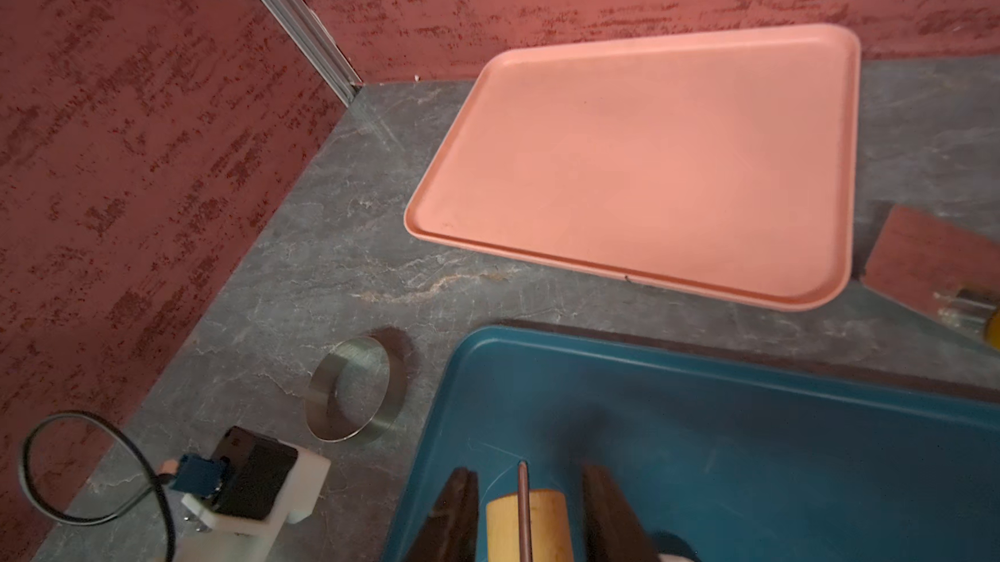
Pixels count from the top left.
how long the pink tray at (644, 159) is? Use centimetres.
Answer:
around 38.3 centimetres
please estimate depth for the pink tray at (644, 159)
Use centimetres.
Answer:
around 35.4 centimetres
